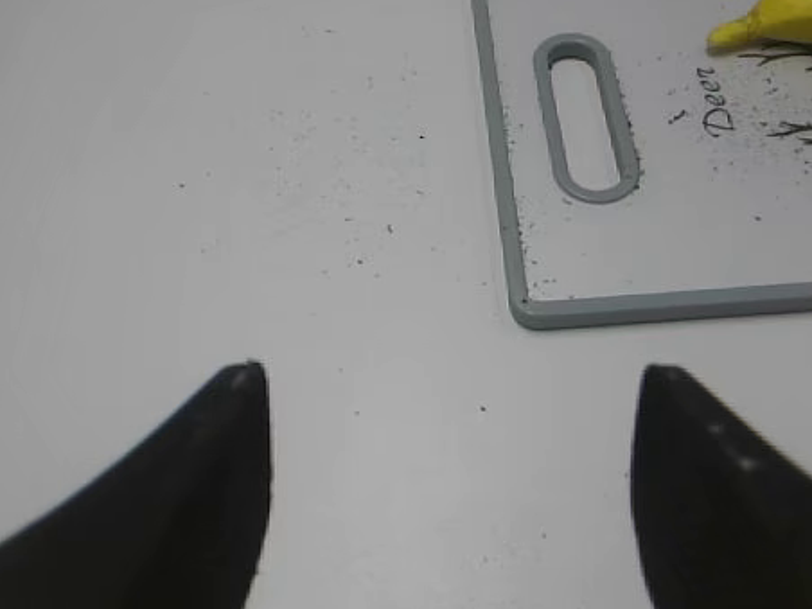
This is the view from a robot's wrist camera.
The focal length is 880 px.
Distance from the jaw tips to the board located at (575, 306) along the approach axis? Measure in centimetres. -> 23.0 centimeters.
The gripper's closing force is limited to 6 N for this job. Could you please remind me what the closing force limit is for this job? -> 6 N
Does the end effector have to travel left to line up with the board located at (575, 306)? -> No.
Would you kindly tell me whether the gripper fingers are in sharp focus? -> No, the gripper fingers look blurry.
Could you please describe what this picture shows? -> Two dark, blurry gripper fingers reach over a white surface scattered with small dark specks, with part of a grey-edged board bearing dark markings and a yellow object at the upper right.
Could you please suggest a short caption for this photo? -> A gripper above a speckled white surface beside a grey-rimmed board.
